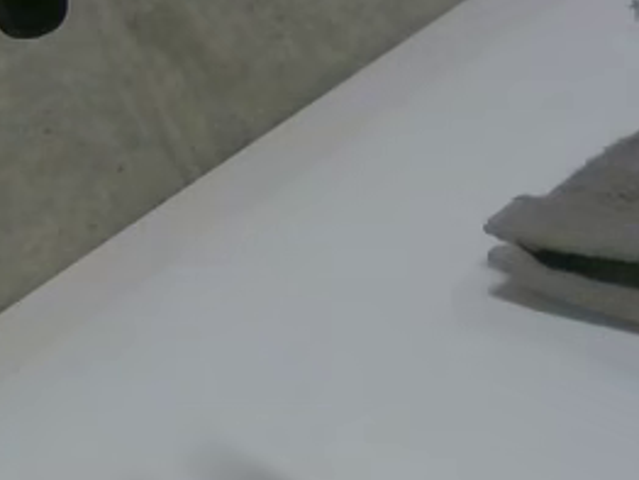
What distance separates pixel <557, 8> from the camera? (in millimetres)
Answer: 628 millimetres
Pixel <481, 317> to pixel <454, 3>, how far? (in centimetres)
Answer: 53.7 centimetres
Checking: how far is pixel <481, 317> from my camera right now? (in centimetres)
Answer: 31.2 centimetres
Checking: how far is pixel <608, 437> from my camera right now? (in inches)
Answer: 9.1 inches
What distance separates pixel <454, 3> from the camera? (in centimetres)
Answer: 80.4 centimetres
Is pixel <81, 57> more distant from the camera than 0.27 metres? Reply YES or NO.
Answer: YES
